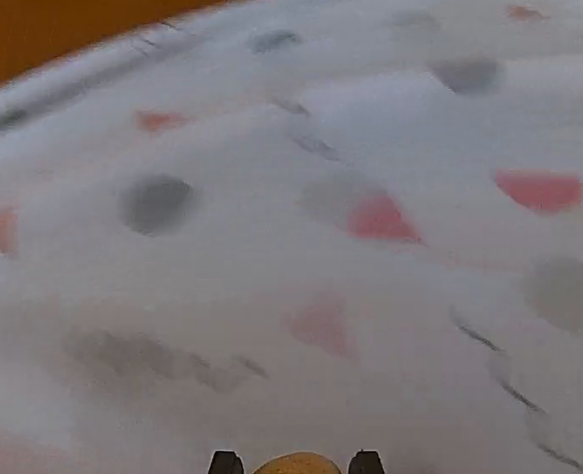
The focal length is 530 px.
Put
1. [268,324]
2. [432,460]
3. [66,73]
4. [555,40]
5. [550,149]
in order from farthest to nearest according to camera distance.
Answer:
[66,73]
[555,40]
[550,149]
[268,324]
[432,460]

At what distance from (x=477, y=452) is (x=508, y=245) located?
75mm

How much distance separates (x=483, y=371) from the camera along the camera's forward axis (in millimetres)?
138

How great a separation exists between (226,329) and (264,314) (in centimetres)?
1.3

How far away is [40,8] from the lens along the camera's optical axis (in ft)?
0.959

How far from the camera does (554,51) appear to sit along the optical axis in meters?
0.246

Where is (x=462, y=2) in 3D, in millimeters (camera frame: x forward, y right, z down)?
(284, 101, -146)

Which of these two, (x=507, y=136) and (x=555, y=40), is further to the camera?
(x=555, y=40)

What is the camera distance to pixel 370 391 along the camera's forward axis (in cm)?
14.1

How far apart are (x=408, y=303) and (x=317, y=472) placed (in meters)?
0.071

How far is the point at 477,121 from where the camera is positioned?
0.198 metres

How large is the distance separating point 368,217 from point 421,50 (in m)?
0.122

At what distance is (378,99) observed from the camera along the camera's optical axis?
0.642 ft

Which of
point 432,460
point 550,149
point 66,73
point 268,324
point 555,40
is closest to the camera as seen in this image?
point 432,460

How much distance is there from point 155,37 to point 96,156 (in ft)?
0.425

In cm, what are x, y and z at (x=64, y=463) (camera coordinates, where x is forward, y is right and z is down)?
(14.2, -7.2, 6.9)

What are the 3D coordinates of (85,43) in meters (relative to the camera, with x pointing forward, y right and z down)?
(0.316, -0.136, -0.134)

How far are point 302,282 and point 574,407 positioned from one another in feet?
0.309

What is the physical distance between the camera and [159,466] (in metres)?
0.136

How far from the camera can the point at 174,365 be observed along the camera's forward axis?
0.524ft

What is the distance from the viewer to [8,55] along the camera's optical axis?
308 mm

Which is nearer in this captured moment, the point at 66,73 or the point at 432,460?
the point at 432,460

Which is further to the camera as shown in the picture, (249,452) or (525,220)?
(525,220)
